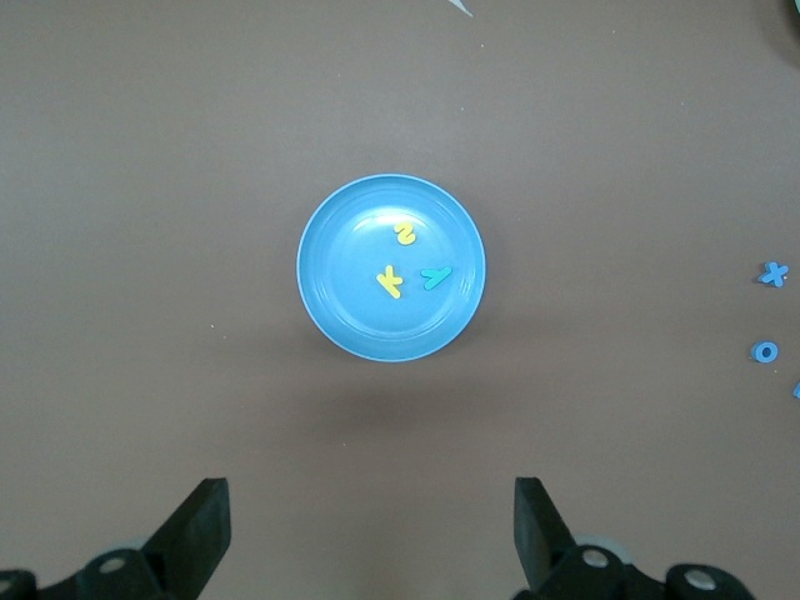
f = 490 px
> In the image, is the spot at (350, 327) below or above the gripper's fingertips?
Above.
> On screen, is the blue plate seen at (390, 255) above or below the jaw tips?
Above.
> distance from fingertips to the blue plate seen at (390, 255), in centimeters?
Approximately 37.6 centimeters.
